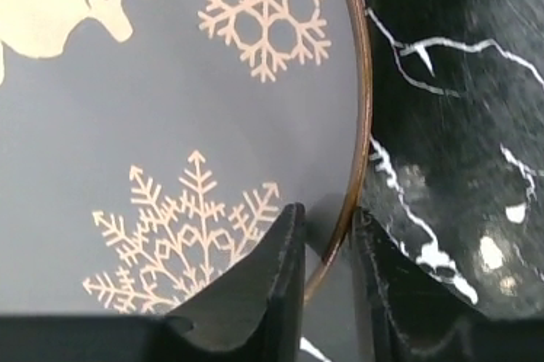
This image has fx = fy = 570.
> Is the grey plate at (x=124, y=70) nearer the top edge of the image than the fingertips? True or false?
true
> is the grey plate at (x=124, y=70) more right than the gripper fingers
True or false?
false
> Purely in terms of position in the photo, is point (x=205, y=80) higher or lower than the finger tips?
higher
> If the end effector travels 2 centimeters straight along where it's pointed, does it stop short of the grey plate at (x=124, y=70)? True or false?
true
